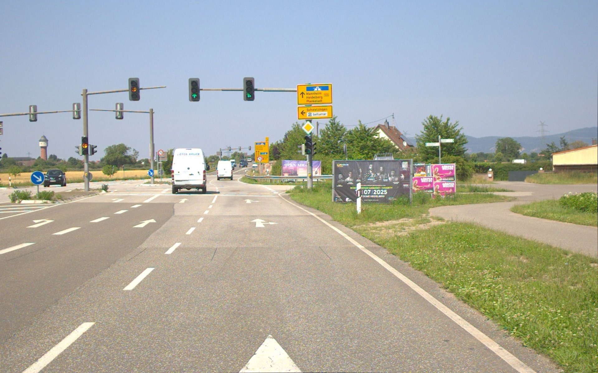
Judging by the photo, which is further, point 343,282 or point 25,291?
point 343,282

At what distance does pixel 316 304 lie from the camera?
472 inches

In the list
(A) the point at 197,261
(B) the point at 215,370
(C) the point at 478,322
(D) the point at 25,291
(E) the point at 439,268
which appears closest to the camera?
(B) the point at 215,370

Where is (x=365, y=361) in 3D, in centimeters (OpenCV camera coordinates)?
(54, 141, 845)

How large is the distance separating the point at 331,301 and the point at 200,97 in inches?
2058

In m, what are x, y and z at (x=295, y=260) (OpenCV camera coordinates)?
(-0.03, 1.31, 17.96)

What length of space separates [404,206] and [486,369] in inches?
1195

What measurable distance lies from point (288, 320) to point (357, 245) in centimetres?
1034

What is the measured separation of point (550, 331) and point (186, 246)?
12.6 metres

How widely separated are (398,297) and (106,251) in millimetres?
8680

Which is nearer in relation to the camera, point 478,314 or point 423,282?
point 478,314

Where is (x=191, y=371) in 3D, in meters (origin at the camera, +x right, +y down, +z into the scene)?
(-0.80, 1.42, 8.04)

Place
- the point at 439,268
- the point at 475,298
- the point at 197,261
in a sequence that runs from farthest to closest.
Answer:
the point at 197,261, the point at 439,268, the point at 475,298

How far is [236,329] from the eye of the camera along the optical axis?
10.2 metres

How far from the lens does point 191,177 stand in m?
61.1

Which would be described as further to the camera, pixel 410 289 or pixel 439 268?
pixel 439 268

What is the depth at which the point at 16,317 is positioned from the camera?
35.3 ft

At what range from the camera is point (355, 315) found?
36.7 ft

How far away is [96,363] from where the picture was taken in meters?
8.37

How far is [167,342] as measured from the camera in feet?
30.8

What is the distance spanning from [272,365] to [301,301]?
4.10m

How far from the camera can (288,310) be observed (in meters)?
11.4

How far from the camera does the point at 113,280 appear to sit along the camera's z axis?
48.1ft
